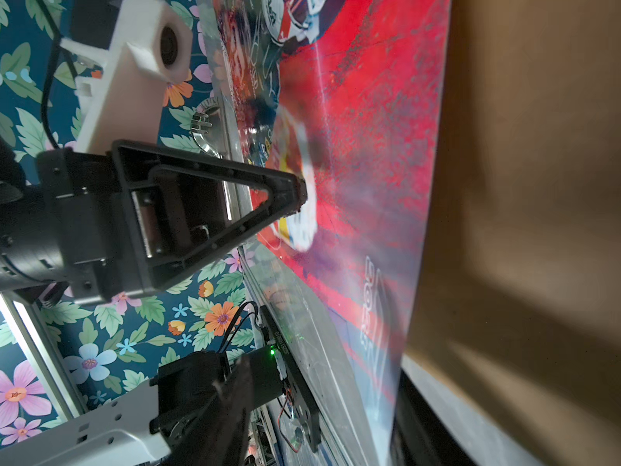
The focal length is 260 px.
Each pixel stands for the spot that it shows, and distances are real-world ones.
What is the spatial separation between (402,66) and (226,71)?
31.0 centimetres

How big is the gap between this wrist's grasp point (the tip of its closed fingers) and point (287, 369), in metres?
0.254

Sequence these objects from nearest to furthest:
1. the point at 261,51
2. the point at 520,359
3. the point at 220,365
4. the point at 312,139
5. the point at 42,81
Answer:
the point at 520,359 < the point at 312,139 < the point at 261,51 < the point at 220,365 < the point at 42,81

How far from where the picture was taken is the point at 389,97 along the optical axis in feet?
0.275

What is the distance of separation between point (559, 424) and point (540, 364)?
0.047ft

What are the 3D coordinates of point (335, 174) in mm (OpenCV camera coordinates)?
(13, -27, 130)

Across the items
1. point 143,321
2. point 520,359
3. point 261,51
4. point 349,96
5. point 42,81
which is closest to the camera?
point 520,359

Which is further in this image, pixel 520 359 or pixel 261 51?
pixel 261 51

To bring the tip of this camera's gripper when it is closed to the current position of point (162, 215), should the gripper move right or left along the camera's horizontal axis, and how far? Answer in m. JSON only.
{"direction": "left", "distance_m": 0.071}

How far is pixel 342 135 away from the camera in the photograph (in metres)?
0.115

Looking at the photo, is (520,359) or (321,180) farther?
(321,180)

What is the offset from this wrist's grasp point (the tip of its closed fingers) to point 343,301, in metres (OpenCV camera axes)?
(0.020, -0.009, 0.063)

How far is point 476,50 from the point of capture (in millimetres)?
59

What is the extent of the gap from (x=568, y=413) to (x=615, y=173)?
54 millimetres

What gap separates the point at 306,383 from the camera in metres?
0.299

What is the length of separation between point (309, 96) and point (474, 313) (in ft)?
0.387

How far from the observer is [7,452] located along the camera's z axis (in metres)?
0.256

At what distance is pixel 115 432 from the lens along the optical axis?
0.265m

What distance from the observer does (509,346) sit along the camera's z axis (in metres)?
0.072

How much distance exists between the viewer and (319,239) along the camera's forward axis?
0.552 feet

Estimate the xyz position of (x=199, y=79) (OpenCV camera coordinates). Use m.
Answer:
(-0.217, -0.283, 0.508)

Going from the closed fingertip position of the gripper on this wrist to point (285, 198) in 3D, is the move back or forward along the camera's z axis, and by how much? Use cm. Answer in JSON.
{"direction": "forward", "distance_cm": 3.0}

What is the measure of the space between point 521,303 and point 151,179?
14.2 centimetres

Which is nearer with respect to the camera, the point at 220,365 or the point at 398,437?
the point at 398,437

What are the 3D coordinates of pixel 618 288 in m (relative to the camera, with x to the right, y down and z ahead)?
(0.059, 0.010, 0.049)

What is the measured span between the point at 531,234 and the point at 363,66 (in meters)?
0.072

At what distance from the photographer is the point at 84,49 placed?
135 millimetres
